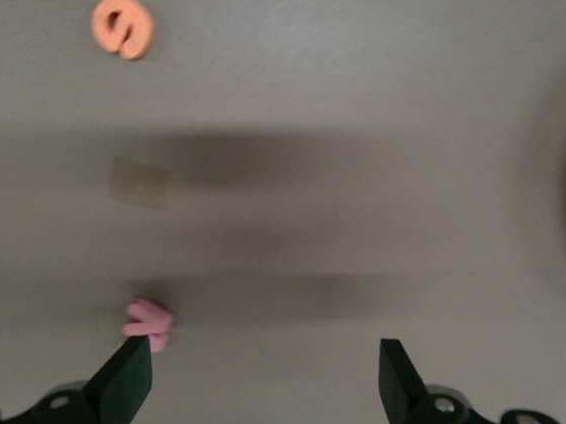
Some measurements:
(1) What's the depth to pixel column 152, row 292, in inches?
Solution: 9in from the camera.
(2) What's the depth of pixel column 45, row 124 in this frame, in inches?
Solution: Looks like 8in.
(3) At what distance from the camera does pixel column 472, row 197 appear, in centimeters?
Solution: Around 22cm.
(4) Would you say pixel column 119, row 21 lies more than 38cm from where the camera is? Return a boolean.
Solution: False
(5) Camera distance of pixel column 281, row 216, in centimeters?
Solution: The camera is 22cm from pixel column 281, row 216.
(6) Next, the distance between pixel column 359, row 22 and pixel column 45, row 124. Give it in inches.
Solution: It comes to 7in.
